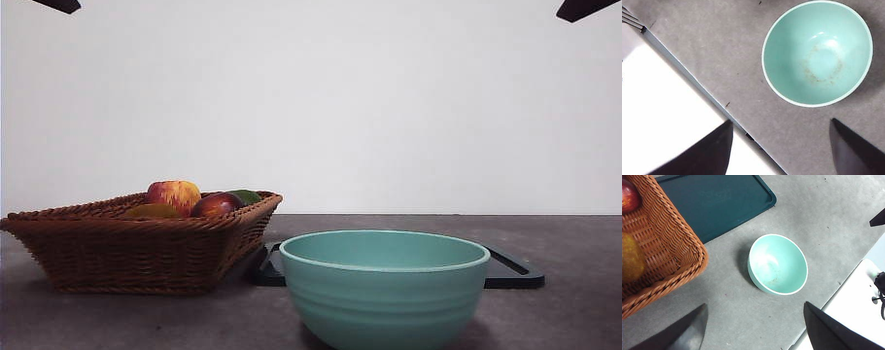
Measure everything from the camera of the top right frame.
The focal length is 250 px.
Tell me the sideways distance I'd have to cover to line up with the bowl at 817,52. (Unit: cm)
Right: 4.8 cm.
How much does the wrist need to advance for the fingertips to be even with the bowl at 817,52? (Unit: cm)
~20.4 cm.
